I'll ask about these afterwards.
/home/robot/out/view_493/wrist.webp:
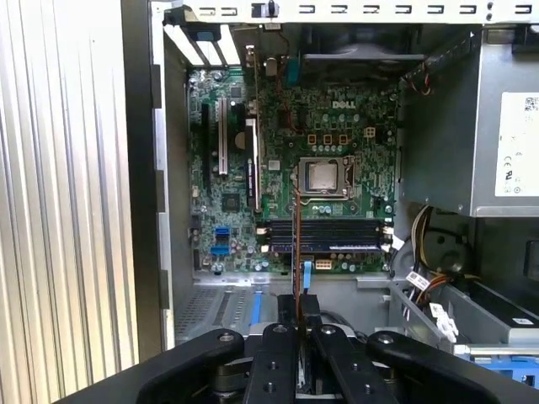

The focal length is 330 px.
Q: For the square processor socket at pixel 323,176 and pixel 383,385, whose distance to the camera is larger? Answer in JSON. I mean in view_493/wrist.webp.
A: {"value": "square processor socket at pixel 323,176"}
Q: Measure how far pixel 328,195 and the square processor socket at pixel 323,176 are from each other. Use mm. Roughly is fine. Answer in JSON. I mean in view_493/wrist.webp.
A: {"value_mm": 23}
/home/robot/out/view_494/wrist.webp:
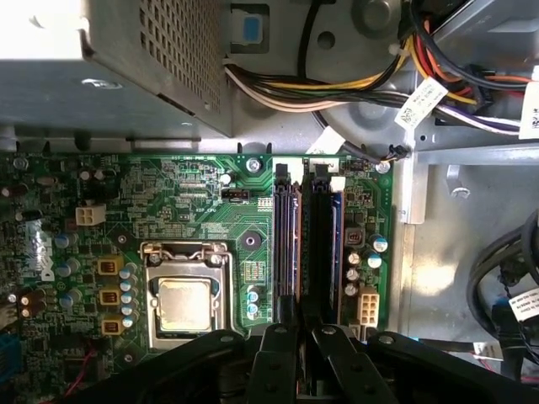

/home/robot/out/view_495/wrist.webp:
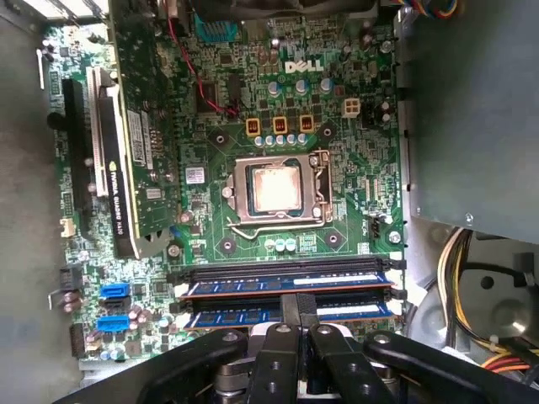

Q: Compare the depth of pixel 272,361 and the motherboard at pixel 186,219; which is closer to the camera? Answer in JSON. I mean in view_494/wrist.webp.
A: {"value": "pixel 272,361"}
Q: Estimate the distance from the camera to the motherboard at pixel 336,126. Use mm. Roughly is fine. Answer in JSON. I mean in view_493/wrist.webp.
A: {"value_mm": 389}
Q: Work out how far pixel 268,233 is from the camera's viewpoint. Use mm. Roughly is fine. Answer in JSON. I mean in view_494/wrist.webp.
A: {"value_mm": 191}
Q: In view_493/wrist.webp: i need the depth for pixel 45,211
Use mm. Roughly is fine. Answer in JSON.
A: {"value_mm": 420}
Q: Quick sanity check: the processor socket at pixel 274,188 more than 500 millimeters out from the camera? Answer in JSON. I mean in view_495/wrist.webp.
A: {"value": false}
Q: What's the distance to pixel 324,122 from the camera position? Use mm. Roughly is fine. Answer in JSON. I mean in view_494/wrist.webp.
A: {"value_mm": 187}
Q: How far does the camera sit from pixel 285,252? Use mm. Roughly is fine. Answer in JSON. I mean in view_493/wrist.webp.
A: {"value_mm": 398}
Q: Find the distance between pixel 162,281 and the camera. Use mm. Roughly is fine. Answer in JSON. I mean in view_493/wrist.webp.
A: {"value_mm": 257}
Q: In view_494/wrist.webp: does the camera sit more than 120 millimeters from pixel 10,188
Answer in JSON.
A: {"value": true}
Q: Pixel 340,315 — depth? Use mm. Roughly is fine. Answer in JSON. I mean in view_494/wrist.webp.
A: {"value_mm": 179}
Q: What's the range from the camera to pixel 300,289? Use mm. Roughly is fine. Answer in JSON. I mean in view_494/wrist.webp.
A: {"value_mm": 179}
